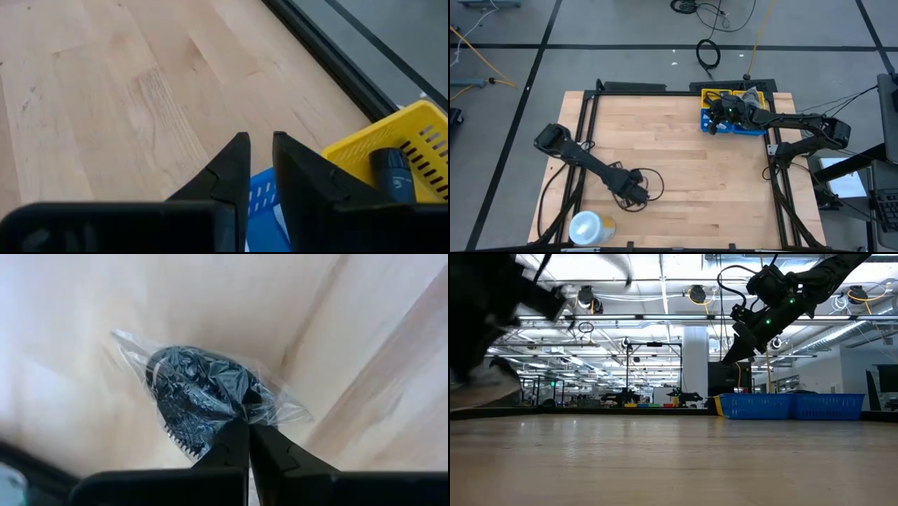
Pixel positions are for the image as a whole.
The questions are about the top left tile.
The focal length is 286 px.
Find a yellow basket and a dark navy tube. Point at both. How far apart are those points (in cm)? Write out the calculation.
Yellow basket: pixel (429, 141), depth ≈ 22.8 cm
Dark navy tube: pixel (390, 174), depth ≈ 21.7 cm
Offset across the image ≈ 4.5 cm
Depth offset = 22.8 - 21.7 = 1.1 cm
Straight-line distance = sqrt(offset across the image^2 + depth offset^2) = sqrt(4.5^2 + 1.1^2) = 4.6 cm
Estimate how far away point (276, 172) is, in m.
0.10
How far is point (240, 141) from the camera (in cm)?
9.6
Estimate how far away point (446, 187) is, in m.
0.23
